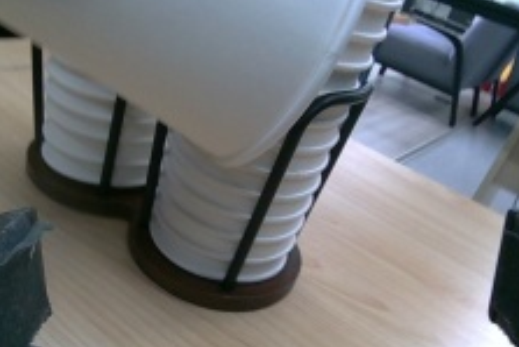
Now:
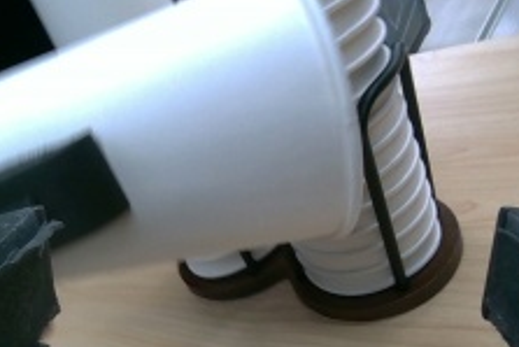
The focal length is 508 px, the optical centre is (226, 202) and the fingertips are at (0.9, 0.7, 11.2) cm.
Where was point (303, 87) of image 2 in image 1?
[319, 3]
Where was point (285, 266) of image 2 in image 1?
[135, 208]
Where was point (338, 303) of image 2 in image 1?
[160, 264]
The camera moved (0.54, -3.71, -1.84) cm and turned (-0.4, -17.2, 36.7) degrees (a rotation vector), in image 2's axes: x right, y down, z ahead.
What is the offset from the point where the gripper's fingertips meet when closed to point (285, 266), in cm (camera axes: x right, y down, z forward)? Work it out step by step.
Same point in image 1: (135, 208)
Lens distortion: small
Corrected for the turn = (135, 208) rotated by (0.4, 17.2, -36.7) degrees = (299, 210)
Parallax in y = 210 − 266 = -56 px
Pixels from centre = 210 − 202 = 8 px
Depth = (focal length × move down − pixels from centre × move ahead) / parallax = (508 × (-3.71) − 8 × (-1.84)) / (-56) = (-1884.68 − (-14.72)) / (-56) = -1869.96 / (-56) = 33.4 cm
Right of the camera = (x − centre x) × depth / focal length = (285 − 226) × 33.4 / 508 = 3.9 cm
Down from the camera = (y − centre y) × depth / focal length = (266 − 202) × 33.4 / 508 = 4.2 cm
From the fingertips = (right, down, depth) − fingertips = (3.9, 4.2, 33.4) − (0.9, 0.7, 11.2) = (3.0, 3.5, 22.2) cm
Would the fingertips close on that exact spot? no
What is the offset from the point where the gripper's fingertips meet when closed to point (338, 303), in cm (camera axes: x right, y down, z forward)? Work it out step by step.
Same point in image 1: (160, 264)
Lens distortion: small
Corrected for the turn = (160, 264) rotated by (0.4, 17.2, -36.7) degrees = (354, 241)
Parallax in y = 241 − 303 = -62 px
Pixels from centre = 241 − 202 = 39 px
Depth = (focal length × move down − pixels from centre × move ahead) / parallax = (508 × (-3.71) − 39 × (-1.84)) / (-62) = (-1884.68 − (-71.76)) / (-62) = -1812.92 / (-62) = 29.2 cm
Right of the camera = (x − centre x) × depth / focal length = (338 − 226) × 29.2 / 508 = 6.4 cm
Down from the camera = (y − centre y) × depth / focal length = (303 − 202) × 29.2 / 508 = 5.8 cm
From the fingertips = (right, down, depth) − fingertips = (6.4, 5.8, 29.2) − (0.9, 0.7, 11.2) = (5.5, 5.1, 18.0) cm
Would the fingertips close on that exact spot? no
